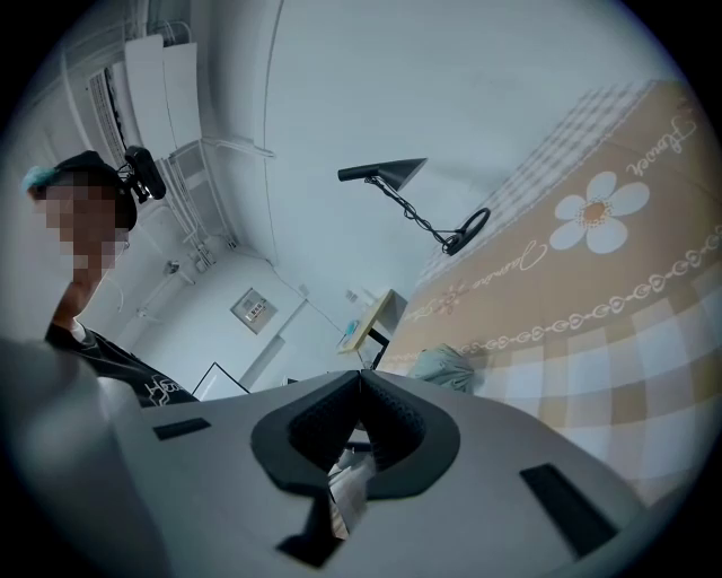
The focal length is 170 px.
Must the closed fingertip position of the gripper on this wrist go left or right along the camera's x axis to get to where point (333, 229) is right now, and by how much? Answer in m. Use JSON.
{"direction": "left", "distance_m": 0.199}

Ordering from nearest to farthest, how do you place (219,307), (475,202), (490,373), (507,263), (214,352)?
(490,373)
(507,263)
(475,202)
(214,352)
(219,307)

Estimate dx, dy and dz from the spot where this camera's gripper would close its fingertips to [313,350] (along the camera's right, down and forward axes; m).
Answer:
(-0.655, 0.865, 2.208)

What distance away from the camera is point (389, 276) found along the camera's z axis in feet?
4.459

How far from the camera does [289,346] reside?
223.7cm

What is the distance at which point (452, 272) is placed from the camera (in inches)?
18.93

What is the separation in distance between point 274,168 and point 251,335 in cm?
207.8

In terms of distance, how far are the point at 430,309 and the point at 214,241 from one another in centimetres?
309.5

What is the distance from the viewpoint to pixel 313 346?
7.685ft

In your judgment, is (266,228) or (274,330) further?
(274,330)

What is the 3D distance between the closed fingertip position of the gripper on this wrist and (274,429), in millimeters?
65

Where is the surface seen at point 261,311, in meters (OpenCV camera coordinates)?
(-1.442, 0.361, 2.297)

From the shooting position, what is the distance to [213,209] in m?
1.871

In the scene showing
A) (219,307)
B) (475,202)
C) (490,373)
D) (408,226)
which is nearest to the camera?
(490,373)

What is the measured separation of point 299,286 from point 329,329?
0.798 meters

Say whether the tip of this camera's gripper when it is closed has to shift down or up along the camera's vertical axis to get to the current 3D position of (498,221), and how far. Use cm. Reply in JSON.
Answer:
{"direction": "up", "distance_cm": 23.6}

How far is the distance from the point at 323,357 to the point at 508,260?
2.447 metres

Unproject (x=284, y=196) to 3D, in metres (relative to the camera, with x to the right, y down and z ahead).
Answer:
(-0.639, -0.769, 1.301)

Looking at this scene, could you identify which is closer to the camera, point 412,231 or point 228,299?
point 412,231

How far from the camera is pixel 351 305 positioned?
208.4cm

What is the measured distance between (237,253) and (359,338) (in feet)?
8.585

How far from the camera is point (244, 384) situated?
182.2 centimetres

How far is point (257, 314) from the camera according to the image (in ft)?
7.411

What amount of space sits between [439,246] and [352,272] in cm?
94.0

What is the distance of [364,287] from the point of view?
1.670m

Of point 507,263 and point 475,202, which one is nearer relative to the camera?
point 507,263

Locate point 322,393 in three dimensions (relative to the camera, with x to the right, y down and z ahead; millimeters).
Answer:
(-19, 54, 77)
